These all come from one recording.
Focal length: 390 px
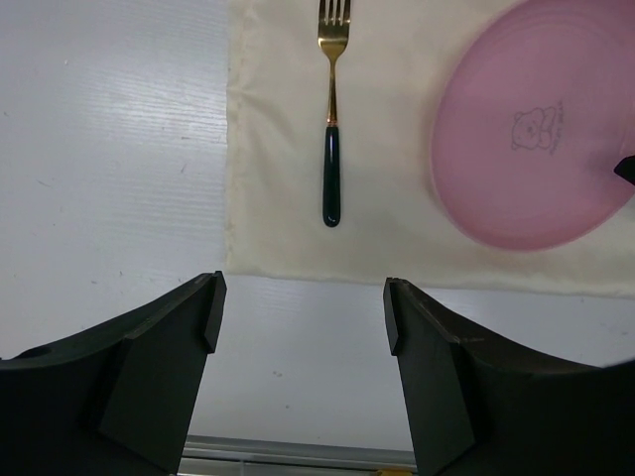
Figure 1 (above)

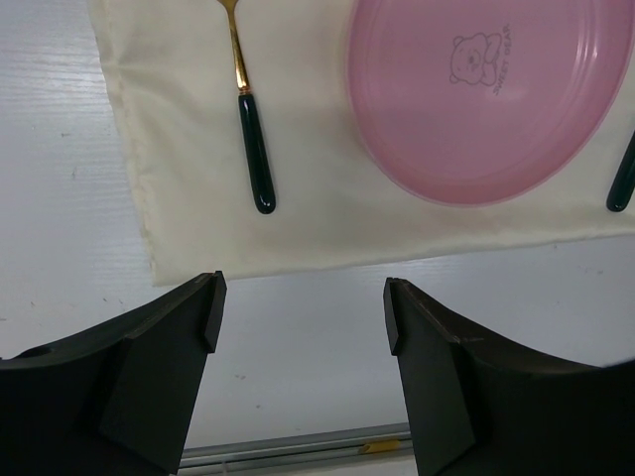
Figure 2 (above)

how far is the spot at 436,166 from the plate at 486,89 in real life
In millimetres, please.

roughly 63 mm

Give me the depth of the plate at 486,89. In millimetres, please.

roughly 277 mm

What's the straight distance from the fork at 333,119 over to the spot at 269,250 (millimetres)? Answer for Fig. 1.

roughly 121 mm

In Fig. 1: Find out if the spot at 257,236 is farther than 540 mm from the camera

no

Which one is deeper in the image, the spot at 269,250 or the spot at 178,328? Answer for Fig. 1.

the spot at 269,250

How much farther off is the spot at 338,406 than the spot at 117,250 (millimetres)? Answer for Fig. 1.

roughly 58 mm

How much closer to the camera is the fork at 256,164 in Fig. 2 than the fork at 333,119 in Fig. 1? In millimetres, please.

43 mm

